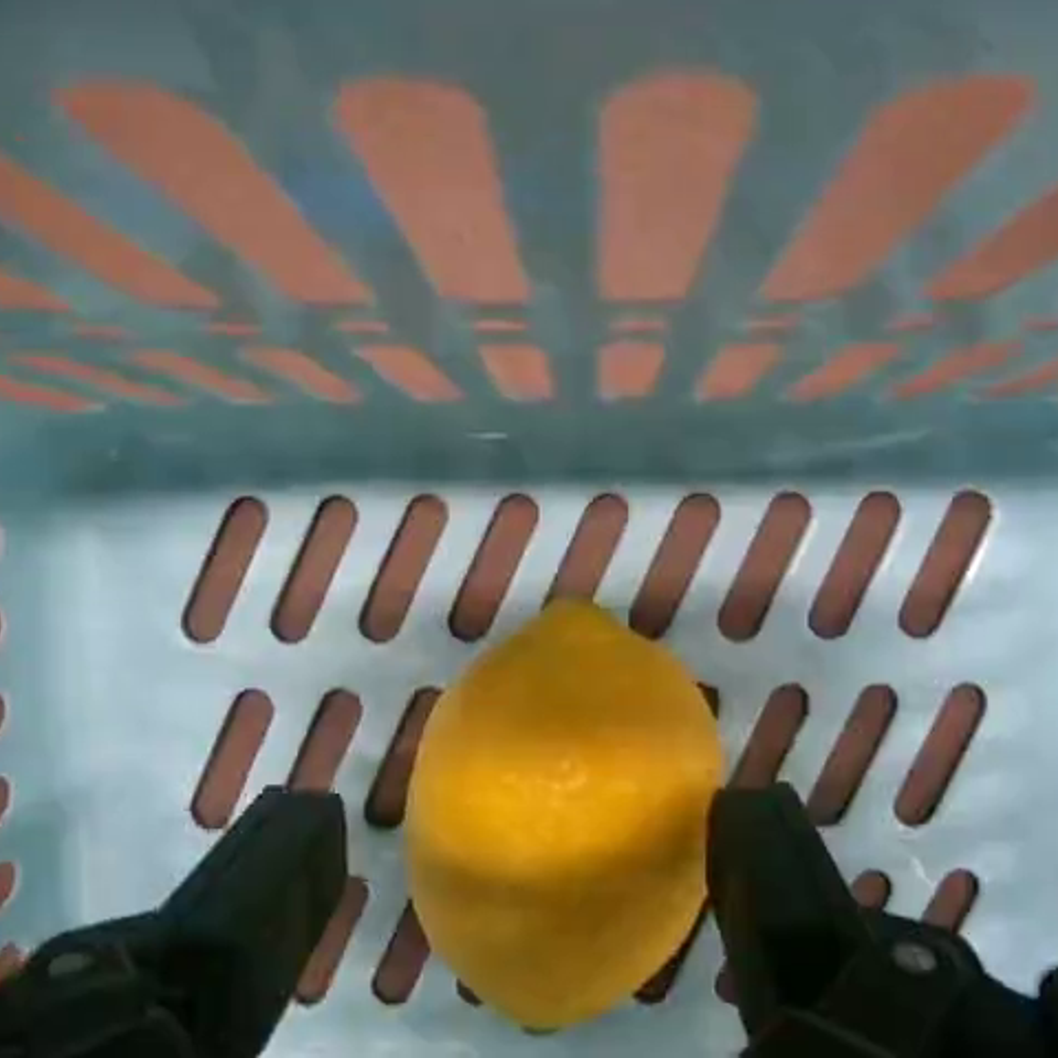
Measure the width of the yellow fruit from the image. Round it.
approximately 7 centimetres

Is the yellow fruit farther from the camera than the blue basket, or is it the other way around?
the blue basket

